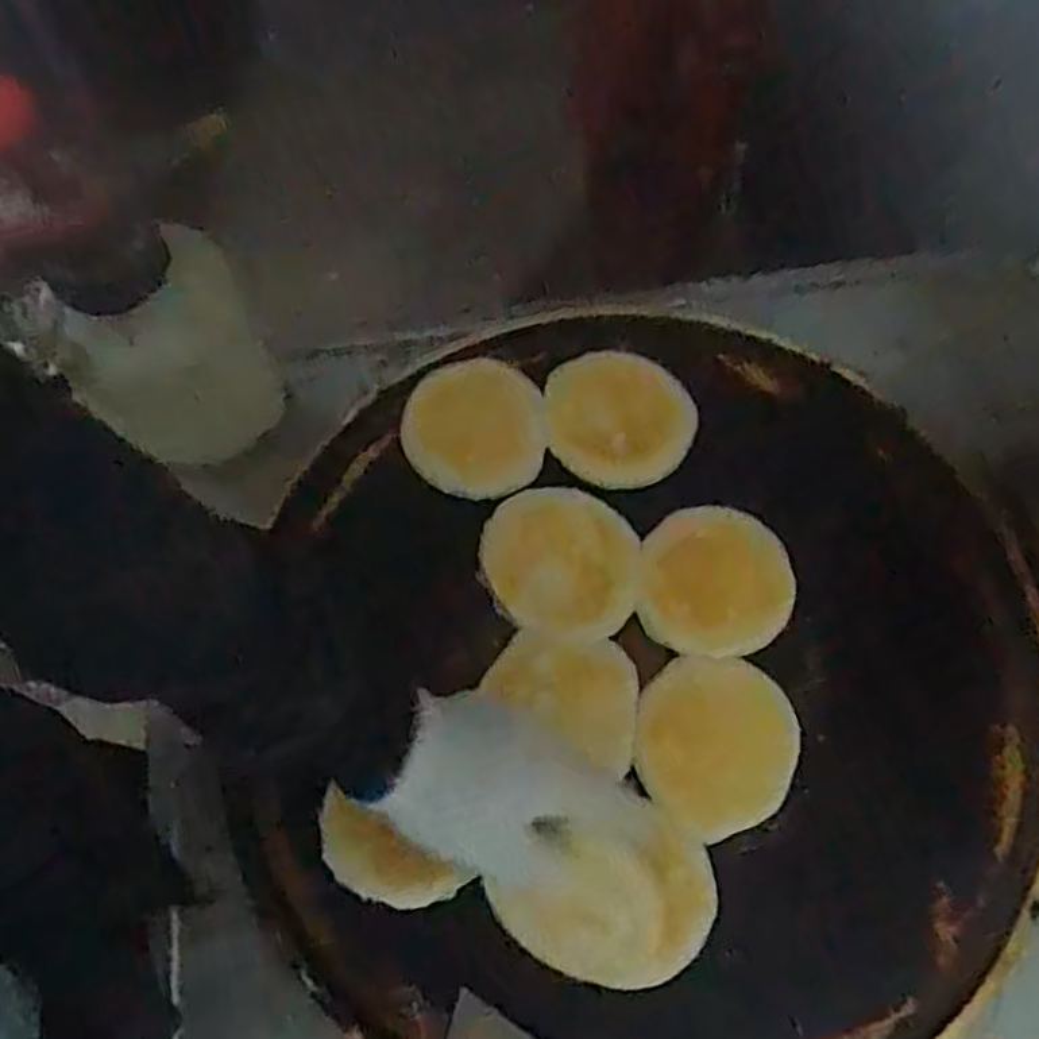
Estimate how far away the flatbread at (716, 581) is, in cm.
61.1
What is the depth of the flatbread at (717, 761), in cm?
57.8
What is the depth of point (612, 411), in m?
0.635
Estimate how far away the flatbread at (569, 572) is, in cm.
62.2
